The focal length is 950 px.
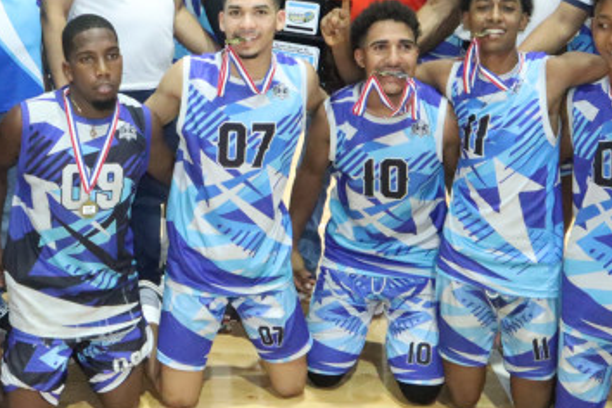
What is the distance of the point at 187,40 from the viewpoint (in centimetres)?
383

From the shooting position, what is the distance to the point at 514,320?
3.46 metres

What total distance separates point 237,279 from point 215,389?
47 cm

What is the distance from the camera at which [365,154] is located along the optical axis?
3541 millimetres

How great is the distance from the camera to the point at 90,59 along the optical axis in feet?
10.00

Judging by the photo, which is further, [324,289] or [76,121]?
[324,289]

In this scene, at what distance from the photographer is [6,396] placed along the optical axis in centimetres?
317

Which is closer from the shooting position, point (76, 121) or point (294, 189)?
point (76, 121)

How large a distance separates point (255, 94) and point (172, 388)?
1.09 meters

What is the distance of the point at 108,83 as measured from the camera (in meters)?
3.08

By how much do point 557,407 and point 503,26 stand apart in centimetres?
131

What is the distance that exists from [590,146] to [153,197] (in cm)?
171

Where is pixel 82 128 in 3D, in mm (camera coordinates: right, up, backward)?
(-754, 252, -3144)

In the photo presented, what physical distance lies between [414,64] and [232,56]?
2.13ft

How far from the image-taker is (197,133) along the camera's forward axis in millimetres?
3378

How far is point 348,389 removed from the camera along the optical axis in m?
3.70

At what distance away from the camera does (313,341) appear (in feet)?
12.1

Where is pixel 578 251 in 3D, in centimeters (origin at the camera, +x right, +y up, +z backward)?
(89, -15, -333)

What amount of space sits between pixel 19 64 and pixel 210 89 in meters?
0.70

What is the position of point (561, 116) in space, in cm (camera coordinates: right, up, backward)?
(87, 31, -344)
